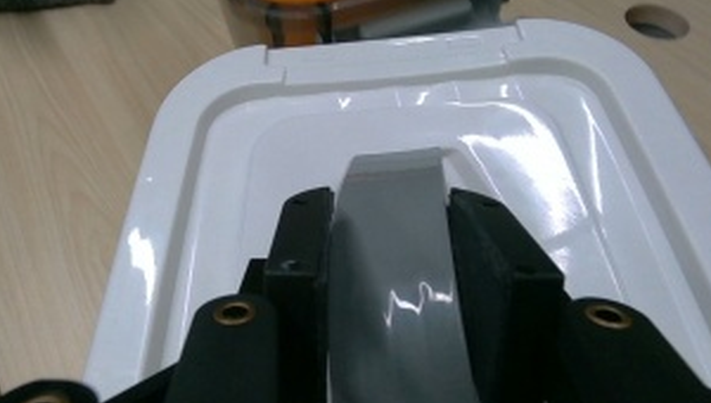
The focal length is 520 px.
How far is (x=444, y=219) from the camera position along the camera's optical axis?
9.3cm

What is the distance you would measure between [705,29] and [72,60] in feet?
1.67

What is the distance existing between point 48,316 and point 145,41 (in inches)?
9.46

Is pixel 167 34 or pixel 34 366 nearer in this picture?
pixel 34 366

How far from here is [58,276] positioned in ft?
0.94

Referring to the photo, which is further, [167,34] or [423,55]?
[167,34]

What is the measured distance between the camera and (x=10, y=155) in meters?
0.34

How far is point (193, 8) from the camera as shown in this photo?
1.451 ft

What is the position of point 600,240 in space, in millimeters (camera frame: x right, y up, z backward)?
(70, -11, -150)

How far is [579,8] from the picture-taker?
0.44 metres

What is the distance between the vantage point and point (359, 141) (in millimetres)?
178

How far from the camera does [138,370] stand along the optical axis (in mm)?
105

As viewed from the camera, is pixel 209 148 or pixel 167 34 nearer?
pixel 209 148

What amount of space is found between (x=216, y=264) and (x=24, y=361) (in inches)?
6.99

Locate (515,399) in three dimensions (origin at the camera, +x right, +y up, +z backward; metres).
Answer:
(0.023, -0.029, -0.076)

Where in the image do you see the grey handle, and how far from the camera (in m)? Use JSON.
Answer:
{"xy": [406, 299], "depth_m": 0.084}

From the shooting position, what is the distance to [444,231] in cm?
9.1
